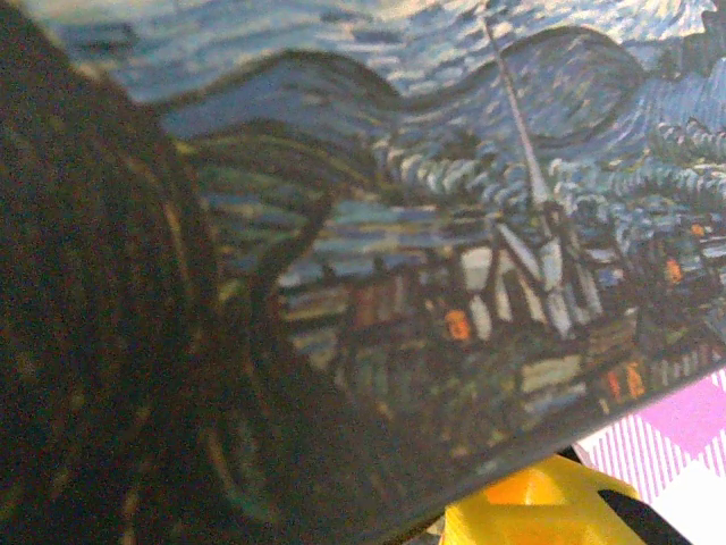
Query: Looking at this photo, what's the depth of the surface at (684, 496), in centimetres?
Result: ~54.5 centimetres.
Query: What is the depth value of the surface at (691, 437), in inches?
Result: ~21.6 inches.
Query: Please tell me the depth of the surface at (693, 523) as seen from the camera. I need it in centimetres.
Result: ~54.5 centimetres.
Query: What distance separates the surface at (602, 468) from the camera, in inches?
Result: ~23.0 inches.
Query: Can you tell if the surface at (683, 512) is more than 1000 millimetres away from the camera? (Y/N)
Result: N.
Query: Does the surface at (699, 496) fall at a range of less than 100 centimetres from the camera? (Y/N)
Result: Y.
